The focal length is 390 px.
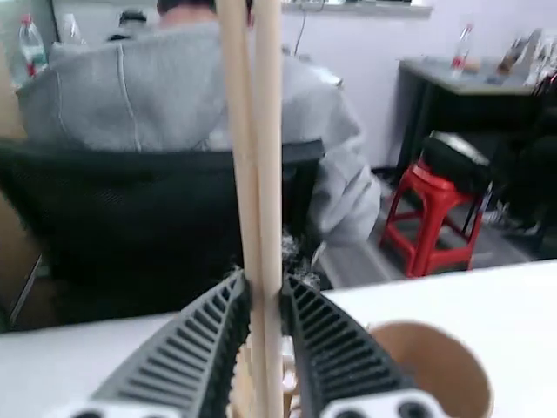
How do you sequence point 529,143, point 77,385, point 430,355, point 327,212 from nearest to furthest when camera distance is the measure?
1. point 430,355
2. point 77,385
3. point 327,212
4. point 529,143

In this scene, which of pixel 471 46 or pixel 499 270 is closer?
pixel 499 270

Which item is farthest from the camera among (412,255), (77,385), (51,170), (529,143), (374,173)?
(374,173)

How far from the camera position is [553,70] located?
6.207 ft

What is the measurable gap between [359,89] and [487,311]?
196.0cm

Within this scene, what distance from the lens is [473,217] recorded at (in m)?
1.744

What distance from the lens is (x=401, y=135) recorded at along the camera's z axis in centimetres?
248.6

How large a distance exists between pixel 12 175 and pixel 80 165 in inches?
4.46

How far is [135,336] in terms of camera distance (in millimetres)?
457

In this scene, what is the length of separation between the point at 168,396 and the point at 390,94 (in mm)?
2453

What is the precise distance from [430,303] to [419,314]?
30 mm

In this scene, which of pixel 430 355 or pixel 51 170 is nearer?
pixel 430 355

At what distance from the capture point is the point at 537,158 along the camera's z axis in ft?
6.490

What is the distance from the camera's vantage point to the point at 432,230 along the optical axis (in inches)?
65.83

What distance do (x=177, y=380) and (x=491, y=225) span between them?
2441mm

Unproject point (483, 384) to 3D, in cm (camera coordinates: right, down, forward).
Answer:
(10.8, 9.2, 20.8)

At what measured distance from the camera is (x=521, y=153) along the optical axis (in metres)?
2.048

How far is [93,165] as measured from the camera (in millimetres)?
510

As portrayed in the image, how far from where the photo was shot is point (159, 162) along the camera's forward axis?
0.521 m

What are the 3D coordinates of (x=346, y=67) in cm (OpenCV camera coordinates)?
(37.9, -79.4, 219.8)

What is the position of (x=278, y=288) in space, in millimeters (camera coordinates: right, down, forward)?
(0, 26, 128)

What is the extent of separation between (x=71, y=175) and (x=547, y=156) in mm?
2143

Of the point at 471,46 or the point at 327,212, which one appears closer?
the point at 327,212
